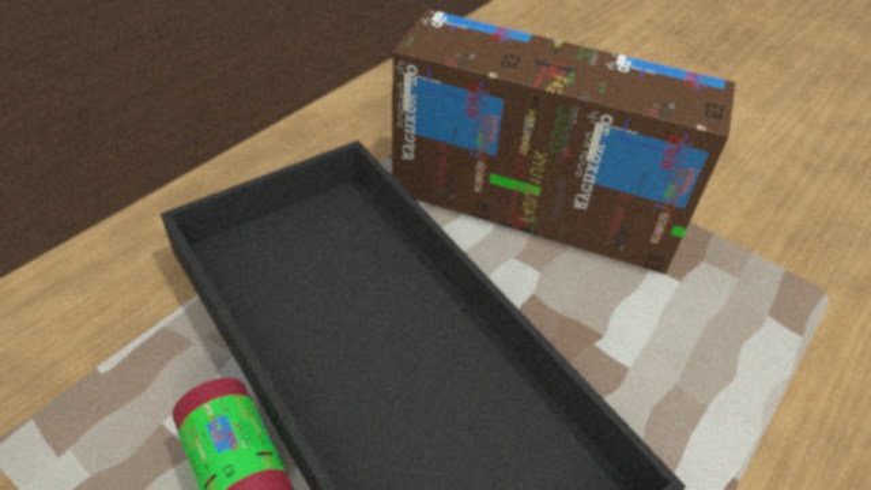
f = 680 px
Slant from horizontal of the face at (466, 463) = 0 degrees
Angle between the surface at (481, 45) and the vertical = 90 degrees
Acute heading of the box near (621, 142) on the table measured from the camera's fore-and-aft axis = 73 degrees
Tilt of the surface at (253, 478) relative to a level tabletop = 12 degrees
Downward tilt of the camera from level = 47 degrees
